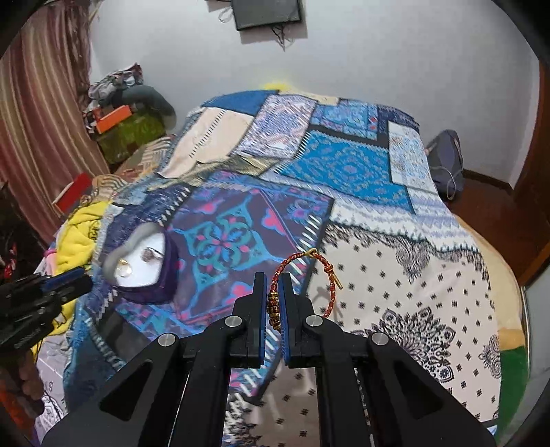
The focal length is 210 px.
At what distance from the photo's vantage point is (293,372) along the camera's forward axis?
149 millimetres

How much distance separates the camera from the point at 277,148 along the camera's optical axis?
501mm

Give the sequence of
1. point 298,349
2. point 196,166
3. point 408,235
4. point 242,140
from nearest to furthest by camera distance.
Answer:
point 298,349 → point 408,235 → point 196,166 → point 242,140

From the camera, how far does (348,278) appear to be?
0.194 metres

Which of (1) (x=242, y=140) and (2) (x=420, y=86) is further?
(2) (x=420, y=86)

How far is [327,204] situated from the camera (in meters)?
0.264

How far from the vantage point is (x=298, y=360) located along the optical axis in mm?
63

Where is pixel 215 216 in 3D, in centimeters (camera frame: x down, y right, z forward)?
(-1.4, -6.7, 26.2)

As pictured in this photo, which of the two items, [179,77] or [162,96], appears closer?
[179,77]

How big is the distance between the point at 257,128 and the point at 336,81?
871mm

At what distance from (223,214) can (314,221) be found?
0.364 ft

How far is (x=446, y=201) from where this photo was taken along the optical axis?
0.943 meters

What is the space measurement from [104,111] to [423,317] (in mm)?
1825

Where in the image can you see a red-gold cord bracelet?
[326, 275]

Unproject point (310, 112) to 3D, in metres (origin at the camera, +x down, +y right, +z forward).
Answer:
(-0.337, 0.126, 0.548)

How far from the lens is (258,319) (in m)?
0.078

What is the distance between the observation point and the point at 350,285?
191 millimetres

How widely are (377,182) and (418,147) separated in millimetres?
240
